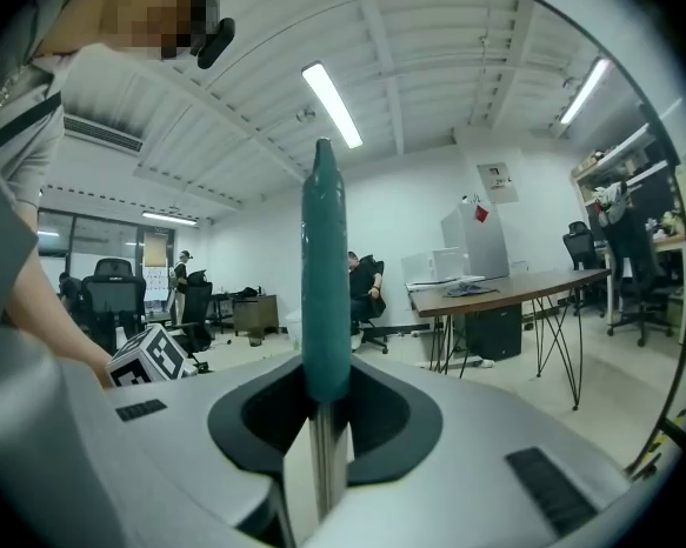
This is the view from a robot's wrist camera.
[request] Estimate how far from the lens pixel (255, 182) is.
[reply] 285.1 cm.
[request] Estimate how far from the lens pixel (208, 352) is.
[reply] 207.7 cm.
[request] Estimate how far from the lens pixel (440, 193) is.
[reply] 218.3 cm.
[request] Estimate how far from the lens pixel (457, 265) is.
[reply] 127.9 cm.
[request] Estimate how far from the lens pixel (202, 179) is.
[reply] 232.3 cm.
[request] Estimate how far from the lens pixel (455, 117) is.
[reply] 174.9 cm.
